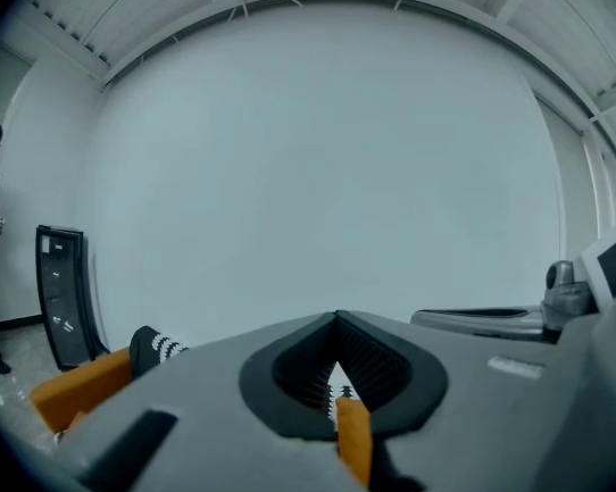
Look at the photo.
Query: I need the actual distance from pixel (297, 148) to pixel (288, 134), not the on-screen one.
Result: Roughly 69 mm
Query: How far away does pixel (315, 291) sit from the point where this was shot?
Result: Roughly 533 mm
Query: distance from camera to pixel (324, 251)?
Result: Roughly 523 mm
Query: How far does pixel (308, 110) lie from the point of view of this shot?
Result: Roughly 518 mm
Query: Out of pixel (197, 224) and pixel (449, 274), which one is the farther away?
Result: Pixel (197, 224)
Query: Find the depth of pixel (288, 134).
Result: Roughly 533 mm
